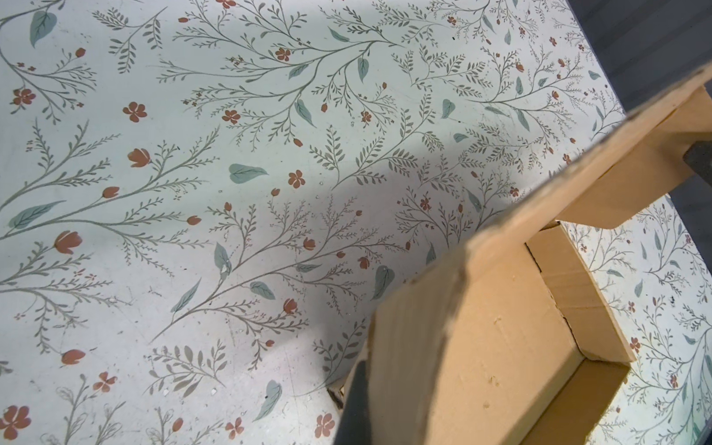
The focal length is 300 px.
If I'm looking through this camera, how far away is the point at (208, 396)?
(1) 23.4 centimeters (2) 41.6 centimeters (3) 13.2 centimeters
1
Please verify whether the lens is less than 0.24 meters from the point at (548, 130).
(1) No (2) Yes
1
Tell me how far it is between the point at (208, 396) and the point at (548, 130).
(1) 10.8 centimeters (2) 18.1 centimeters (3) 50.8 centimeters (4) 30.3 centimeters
3
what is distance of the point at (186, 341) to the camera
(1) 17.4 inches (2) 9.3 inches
2
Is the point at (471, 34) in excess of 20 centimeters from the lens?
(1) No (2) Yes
2
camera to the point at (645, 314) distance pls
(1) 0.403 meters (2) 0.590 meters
1
